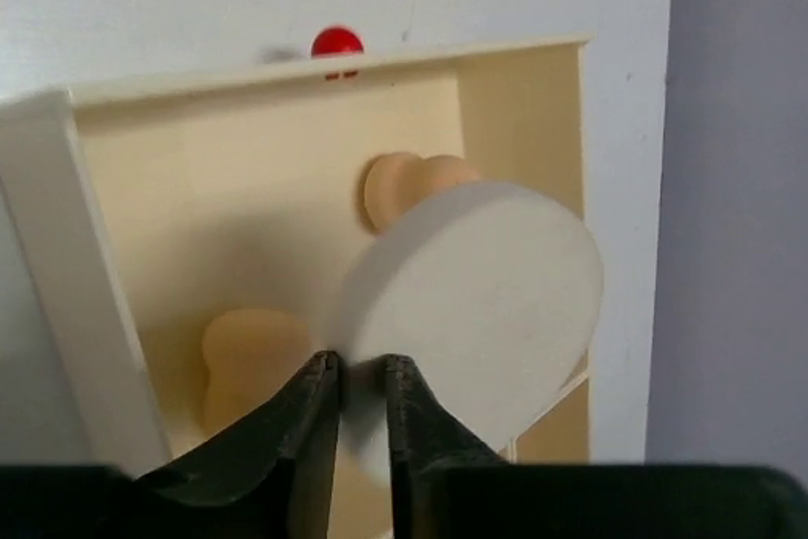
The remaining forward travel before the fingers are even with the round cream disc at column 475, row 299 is 0.018 m.
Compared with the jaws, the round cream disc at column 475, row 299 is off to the right.
